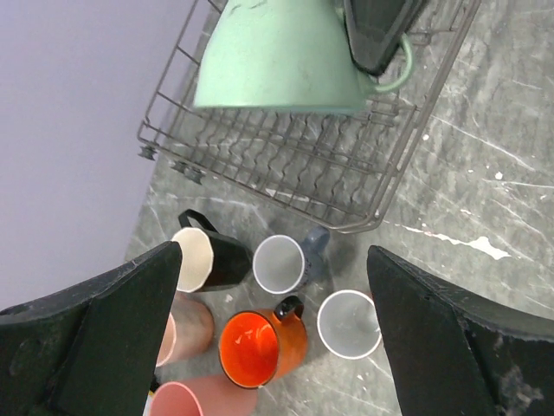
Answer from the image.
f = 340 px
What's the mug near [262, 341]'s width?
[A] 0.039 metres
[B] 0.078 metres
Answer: B
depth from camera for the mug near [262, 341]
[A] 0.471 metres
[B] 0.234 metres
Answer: A
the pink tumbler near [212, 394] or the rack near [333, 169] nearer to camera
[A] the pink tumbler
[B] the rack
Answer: A
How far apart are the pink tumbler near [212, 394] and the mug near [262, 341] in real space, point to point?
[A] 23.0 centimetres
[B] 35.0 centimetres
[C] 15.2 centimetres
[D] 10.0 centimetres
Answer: D
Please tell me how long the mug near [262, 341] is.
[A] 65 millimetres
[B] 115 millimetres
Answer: B
